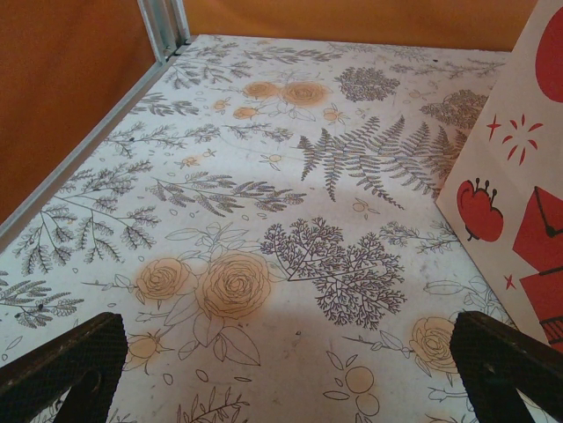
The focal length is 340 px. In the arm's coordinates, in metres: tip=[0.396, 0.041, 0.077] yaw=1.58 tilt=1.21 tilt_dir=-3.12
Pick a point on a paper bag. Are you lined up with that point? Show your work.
Paper bag: pixel (501, 196)
Going straight down, the gripper lands at: (292, 398)
Gap right in the picture ≈ 0.097 m
Gap up in the picture ≈ 0.069 m
Picture right, in the arm's axes = (cos(yaw), sin(yaw)) = (cos(1.58), sin(1.58)) = (-0.009, 1.000)
Picture up, in the arm's axes = (-sin(yaw), cos(yaw)) = (-1.000, -0.009)
Move = gap right × picture right + gap up × picture up = 0.097 × (-0.009, 1.000) + 0.069 × (-1.000, -0.009) = (-0.070, 0.096) m
Target = tip + move = (0.396, 0.041) + (-0.070, 0.096) = (0.326, 0.137) m
Length of the move = √((-0.070)² + 0.096²) = 0.119 m
Lined up (within 0.02 m)? 0.119 ≥ 0.02, so no
